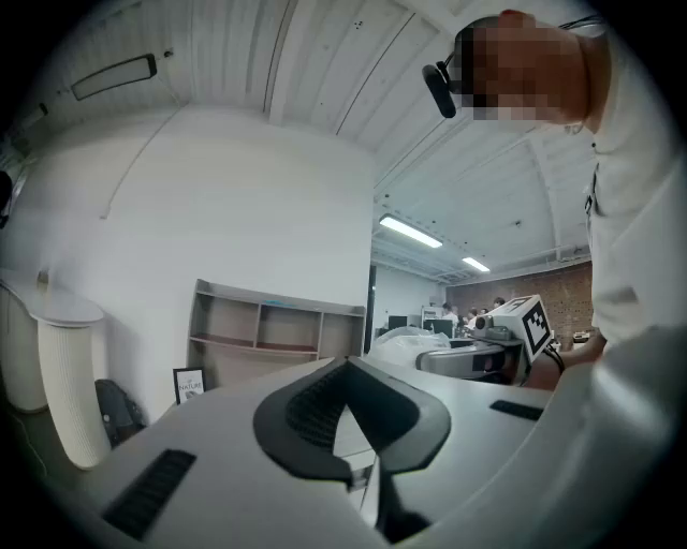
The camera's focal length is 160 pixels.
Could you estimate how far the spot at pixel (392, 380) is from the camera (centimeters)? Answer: About 7.4cm from the camera.
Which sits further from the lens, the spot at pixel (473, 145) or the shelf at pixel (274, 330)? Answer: The spot at pixel (473, 145) is more distant.
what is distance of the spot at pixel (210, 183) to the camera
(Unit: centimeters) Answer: 77.0cm.
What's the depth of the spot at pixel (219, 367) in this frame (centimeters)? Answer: Roughly 65.1cm.
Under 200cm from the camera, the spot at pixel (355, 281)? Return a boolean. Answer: True
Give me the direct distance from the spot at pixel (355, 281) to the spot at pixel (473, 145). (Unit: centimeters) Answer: My estimate is 175.3cm.
